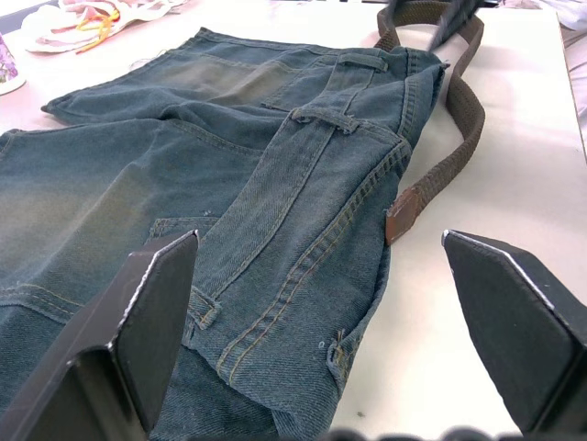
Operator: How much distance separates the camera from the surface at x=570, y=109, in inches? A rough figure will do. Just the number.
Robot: 13
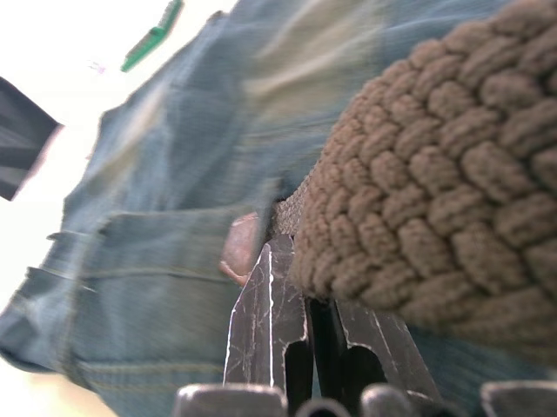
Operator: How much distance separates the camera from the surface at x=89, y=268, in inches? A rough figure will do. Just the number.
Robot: 9
